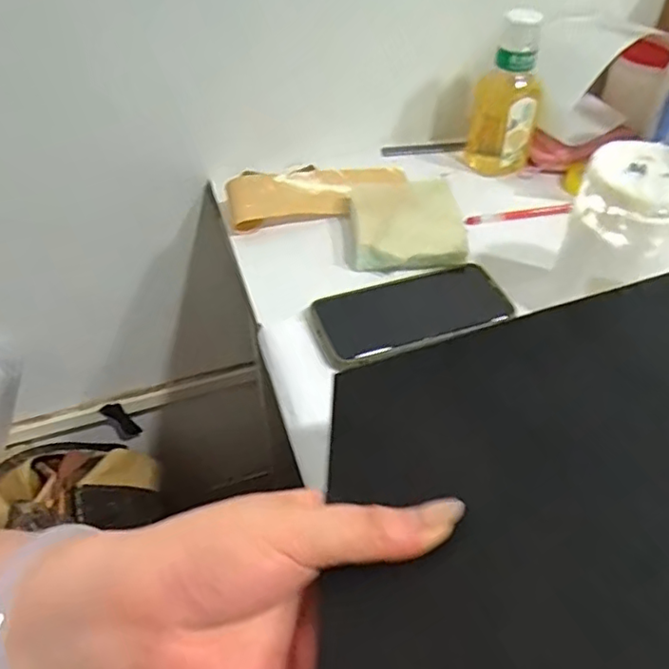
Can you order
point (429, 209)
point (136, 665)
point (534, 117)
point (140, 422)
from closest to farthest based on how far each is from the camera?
point (136, 665) → point (429, 209) → point (534, 117) → point (140, 422)

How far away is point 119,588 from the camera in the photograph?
23.7 cm

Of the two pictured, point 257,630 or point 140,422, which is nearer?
point 257,630

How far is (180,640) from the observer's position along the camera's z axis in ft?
0.734

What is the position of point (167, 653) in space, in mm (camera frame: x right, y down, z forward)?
(-62, 118, 224)

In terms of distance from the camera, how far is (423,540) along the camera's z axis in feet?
0.747

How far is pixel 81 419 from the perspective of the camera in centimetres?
85.8

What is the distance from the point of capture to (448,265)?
55.1 centimetres

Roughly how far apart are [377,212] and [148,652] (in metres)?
0.426

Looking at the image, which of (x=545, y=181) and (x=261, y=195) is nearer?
(x=261, y=195)

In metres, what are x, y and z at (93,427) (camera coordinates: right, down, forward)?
(-0.356, 0.137, 0.892)

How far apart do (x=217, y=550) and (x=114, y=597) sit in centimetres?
4.5

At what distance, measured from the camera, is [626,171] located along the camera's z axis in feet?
1.540

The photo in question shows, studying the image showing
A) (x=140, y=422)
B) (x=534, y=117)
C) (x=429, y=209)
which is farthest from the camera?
(x=140, y=422)

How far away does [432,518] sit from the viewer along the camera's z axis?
229 mm

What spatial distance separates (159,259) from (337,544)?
58.4cm

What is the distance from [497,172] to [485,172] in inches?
0.64

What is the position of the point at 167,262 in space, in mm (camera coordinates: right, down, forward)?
(-209, -90, 755)

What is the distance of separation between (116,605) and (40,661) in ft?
0.131

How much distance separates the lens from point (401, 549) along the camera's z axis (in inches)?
8.98

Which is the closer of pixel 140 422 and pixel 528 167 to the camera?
pixel 528 167

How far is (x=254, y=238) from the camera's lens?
611 mm

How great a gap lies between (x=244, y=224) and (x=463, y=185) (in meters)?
0.266
